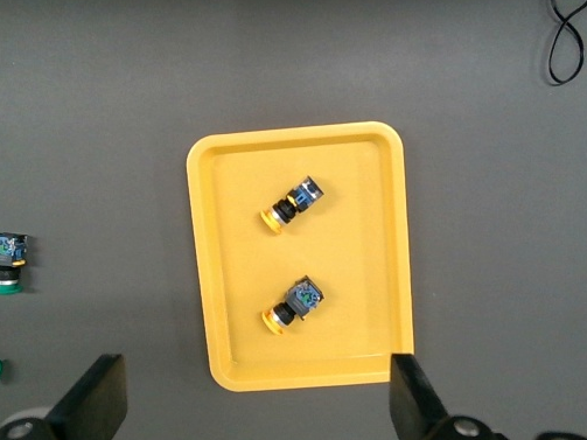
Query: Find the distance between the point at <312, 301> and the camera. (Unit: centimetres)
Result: 57.7
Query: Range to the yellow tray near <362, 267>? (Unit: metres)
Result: 0.599
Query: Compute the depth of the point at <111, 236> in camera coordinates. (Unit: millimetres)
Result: 596
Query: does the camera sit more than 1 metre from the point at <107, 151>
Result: Nope.
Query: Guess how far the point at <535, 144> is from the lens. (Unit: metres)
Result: 0.575
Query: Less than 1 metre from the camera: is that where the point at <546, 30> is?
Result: Yep.
